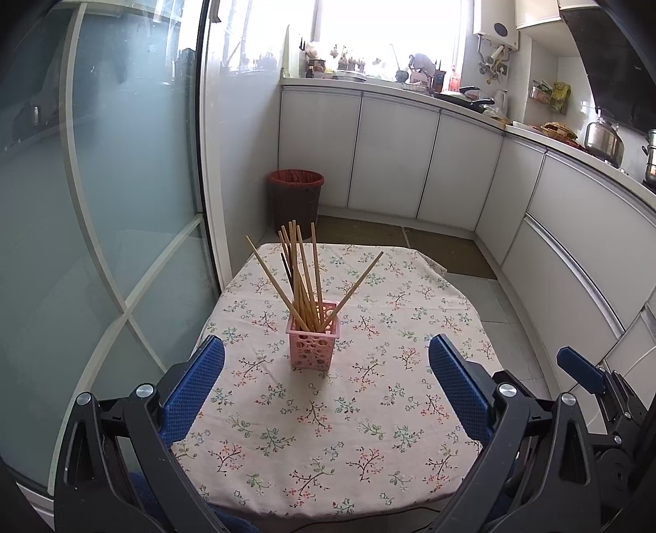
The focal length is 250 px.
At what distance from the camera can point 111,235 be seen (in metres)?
0.21

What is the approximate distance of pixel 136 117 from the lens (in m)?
0.20

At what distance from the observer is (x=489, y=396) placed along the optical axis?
6.6 cm

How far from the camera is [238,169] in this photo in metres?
0.81

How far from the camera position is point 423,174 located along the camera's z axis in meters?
1.23

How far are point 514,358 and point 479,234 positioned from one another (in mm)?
828

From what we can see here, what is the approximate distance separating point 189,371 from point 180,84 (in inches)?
16.40

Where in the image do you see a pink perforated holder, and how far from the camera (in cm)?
[313,335], 35.8 cm

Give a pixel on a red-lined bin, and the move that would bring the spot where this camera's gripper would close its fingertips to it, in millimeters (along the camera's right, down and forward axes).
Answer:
(295,201), offset (-146, -335, 967)

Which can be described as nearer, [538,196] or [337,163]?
[538,196]

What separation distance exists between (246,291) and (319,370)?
254mm

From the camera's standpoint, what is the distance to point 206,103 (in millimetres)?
340

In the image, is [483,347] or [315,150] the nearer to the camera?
[483,347]

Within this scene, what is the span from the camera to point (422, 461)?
285 mm

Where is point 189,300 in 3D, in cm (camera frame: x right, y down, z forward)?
(-27.3, 6.2, 44.2)

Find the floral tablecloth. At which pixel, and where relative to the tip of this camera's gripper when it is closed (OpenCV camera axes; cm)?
(348,410), offset (3.3, 19.1, 23.0)

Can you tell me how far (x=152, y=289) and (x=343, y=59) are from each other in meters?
1.84

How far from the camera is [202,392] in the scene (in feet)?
0.28

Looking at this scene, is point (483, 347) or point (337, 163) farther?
point (337, 163)

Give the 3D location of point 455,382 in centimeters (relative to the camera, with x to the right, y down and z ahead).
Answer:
(5.1, 4.5, 8.5)

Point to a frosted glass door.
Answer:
[103, 225]
